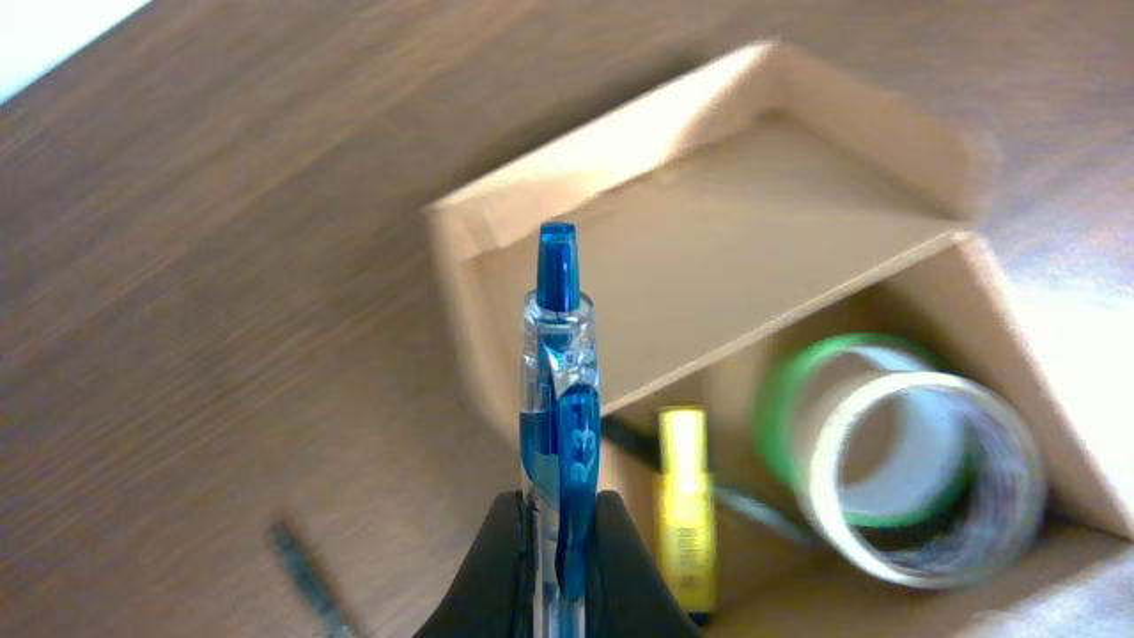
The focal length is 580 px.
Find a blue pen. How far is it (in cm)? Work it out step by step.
Pixel: (560, 360)
Opposite edges: (521, 430), (598, 430)
Apparent size = 598 - 521 = 77 px
True size ~ 1.2 cm
Depth = focal length * true size / apparent size = 580 * 1.2 / 77 = 9.0 cm
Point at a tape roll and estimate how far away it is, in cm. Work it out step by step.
Pixel: (978, 546)
Opposite edges: (801, 480), (1044, 480)
Apparent size = 1044 - 801 = 243 px
True size ~ 9.6 cm
Depth = focal length * true size / apparent size = 580 * 9.6 / 243 = 22.9 cm
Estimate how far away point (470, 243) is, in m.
0.31
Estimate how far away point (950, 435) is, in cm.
26.6
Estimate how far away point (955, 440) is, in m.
0.26
